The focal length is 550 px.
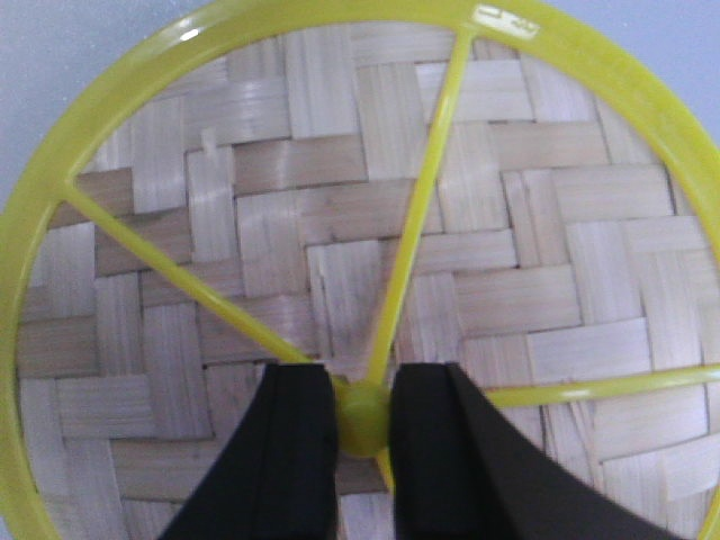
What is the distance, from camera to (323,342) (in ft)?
0.434

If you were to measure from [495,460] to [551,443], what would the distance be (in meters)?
0.065

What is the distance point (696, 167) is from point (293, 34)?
112mm

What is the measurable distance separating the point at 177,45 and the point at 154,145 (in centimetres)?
2.8

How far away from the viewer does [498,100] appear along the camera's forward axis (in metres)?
0.143

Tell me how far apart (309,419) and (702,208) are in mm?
119

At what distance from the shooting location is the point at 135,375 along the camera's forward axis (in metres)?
0.142

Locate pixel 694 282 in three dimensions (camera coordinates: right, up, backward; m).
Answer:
(0.087, -0.007, -0.144)

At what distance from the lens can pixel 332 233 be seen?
136 mm

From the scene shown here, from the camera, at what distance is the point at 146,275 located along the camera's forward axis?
0.143 m

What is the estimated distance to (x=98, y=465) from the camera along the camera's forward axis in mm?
147

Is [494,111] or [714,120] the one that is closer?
[494,111]

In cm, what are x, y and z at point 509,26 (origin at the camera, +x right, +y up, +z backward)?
(4.0, 6.1, -14.7)

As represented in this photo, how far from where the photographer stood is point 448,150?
13.9 centimetres

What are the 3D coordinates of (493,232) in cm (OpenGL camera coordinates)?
(3.4, 0.6, -13.6)

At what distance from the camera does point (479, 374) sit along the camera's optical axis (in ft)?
0.436

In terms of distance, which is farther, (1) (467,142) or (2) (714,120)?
(2) (714,120)

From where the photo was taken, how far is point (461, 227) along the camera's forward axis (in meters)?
0.136

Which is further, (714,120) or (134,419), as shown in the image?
(714,120)

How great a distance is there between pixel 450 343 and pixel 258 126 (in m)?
0.073

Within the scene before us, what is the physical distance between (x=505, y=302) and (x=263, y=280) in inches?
2.33
